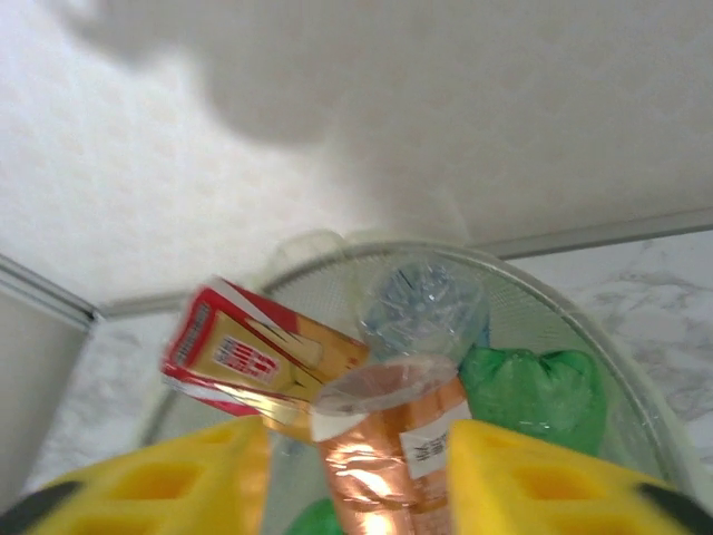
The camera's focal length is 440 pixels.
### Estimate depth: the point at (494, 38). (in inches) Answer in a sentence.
In this image, the depth of the point at (494, 38) is roughly 13.5in.

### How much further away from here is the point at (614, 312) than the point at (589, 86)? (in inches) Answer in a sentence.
With the point at (589, 86) set to zero depth, the point at (614, 312) sits at 3.3in.

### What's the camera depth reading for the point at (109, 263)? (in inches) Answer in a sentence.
The point at (109, 263) appears at a camera distance of 26.9in.

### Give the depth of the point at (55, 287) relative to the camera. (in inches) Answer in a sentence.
Relative to the camera, the point at (55, 287) sits at a depth of 30.0in.

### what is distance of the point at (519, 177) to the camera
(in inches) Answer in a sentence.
The camera sees the point at (519, 177) at a depth of 18.7in.

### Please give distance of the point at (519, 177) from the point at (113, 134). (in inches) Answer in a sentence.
Measured point to point, the point at (519, 177) and the point at (113, 134) are 17.0in apart.

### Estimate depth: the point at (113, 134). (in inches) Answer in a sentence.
The point at (113, 134) appears at a camera distance of 17.7in.

